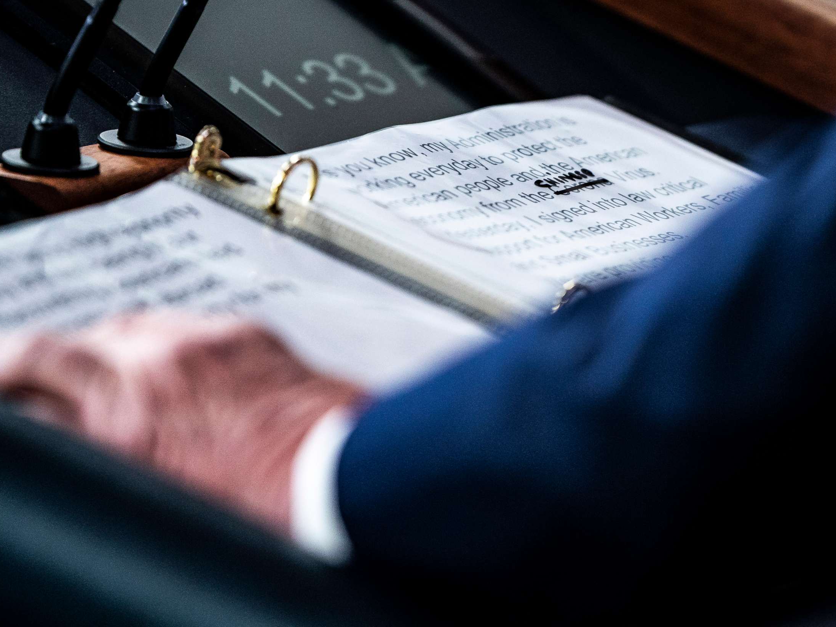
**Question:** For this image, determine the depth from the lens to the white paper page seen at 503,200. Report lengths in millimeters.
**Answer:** 932

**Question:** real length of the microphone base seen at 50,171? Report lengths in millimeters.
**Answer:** 51

